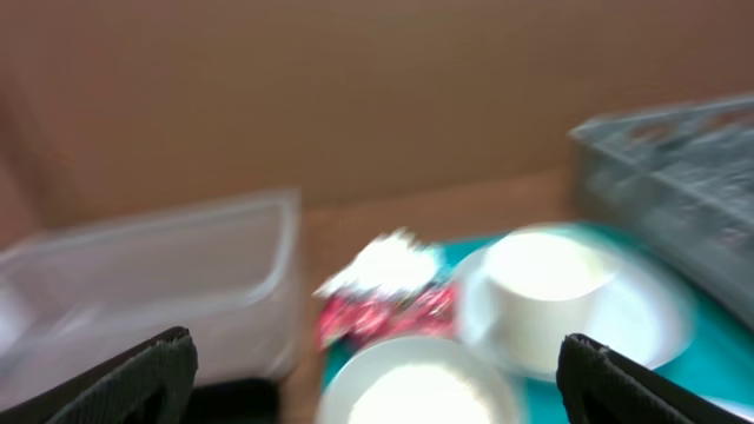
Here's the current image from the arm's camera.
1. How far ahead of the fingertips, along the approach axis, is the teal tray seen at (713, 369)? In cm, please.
12.0 cm
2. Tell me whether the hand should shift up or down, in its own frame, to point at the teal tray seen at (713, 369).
Down
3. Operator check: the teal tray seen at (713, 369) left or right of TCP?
Right
